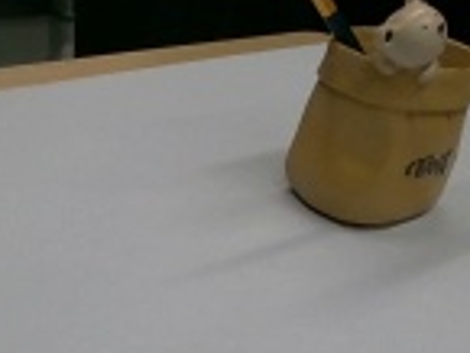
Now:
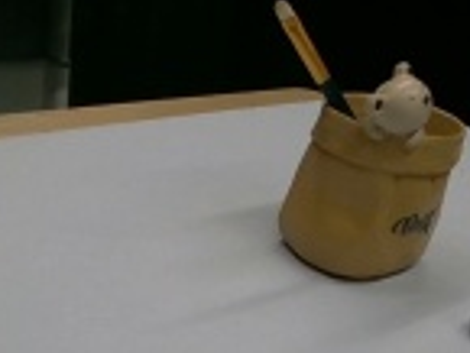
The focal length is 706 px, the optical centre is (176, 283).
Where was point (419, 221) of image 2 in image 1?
[435, 163]
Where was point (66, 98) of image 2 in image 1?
[72, 52]
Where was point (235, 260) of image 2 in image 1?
[240, 210]
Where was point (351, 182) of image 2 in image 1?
[361, 123]
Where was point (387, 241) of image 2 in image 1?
[400, 184]
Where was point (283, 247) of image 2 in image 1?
[291, 195]
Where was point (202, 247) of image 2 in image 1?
[206, 197]
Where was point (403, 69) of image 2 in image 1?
out of view
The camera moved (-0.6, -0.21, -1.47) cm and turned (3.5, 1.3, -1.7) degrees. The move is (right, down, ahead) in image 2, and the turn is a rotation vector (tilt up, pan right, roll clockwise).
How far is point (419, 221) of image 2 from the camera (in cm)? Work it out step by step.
Match in image 1: (435, 163)
Lens distortion: small
With the camera's turn undone = (435, 163) rotated by (-3.5, -1.3, 1.7) degrees = (418, 215)
Parallax in y = 215 - 221 = -6 px, too small to triangulate
Estimated depth ≈ 35.1 cm
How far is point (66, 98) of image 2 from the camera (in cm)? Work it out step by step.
Match in image 1: (72, 52)
Lens distortion: small
With the camera's turn undone = (72, 52) rotated by (-3.5, -1.3, 1.7) degrees = (64, 95)
Parallax in y = 95 - 98 = -3 px, too small to triangulate
Estimated depth ≈ 186.0 cm
